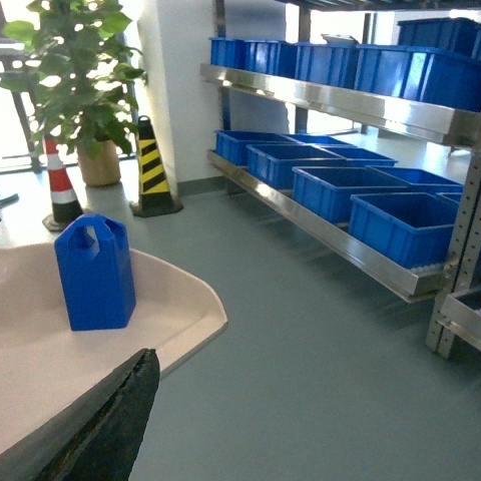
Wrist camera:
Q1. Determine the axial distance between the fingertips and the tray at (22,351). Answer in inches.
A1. 5.6 inches

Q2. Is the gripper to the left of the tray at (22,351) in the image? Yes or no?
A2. no

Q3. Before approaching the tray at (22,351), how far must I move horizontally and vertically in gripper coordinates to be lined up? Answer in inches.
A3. 8.5 inches to the left, then 5.8 inches down

